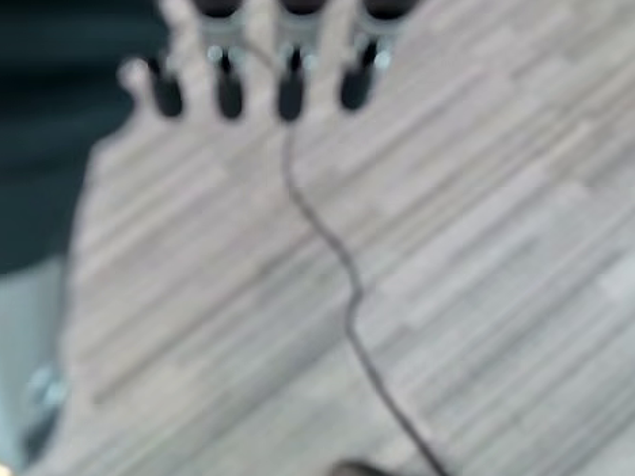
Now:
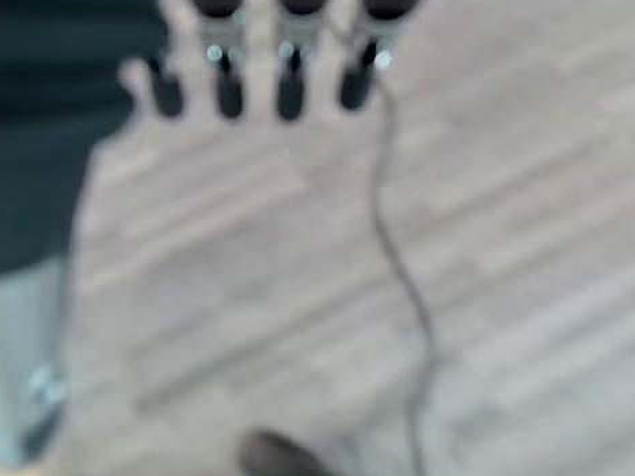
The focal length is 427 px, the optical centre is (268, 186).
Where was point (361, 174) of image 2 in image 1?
[271, 153]
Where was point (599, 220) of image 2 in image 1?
[479, 148]
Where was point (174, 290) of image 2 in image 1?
[118, 290]
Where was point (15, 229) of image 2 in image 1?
on the gripper
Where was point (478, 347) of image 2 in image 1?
[389, 278]
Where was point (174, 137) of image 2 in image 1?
[103, 157]
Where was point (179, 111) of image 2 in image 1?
on the gripper
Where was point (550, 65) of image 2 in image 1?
[422, 27]
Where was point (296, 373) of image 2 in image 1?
[235, 336]
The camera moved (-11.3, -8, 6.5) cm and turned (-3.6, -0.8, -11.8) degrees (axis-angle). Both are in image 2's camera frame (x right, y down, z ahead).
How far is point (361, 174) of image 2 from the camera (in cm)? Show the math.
Match in image 1: (271, 153)
Lens distortion: small
Corrected for the turn = (271, 153) rotated by (3.6, 0.8, 11.8) degrees = (286, 128)
Disparity in x = 286 − 361 = -75 px
Pixels from centre = 286 − 268 = 18 px
Depth = (focal length × move right − pixels from centre × move ahead) / disparity = (427 × (-11.3) − 18 × 6.5) / (-75) = (-4825.1 − 117) / (-75) = -4942.1 / (-75) = 65.9 cm
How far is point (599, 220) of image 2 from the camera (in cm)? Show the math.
Match in image 1: (479, 148)
Lens distortion: small
Corrected for the turn = (479, 148) rotated by (3.6, 0.8, 11.8) degrees = (494, 166)
Disparity in x = 494 − 599 = -105 px
Pixels from centre = 494 − 268 = 226 px
Depth = (focal length × move right − pixels from centre × move ahead) / disparity = (427 × (-11.3) − 226 × 6.5) / (-105) = (-4825.1 − 1469) / (-105) = -6294.1 / (-105) = 59.9 cm
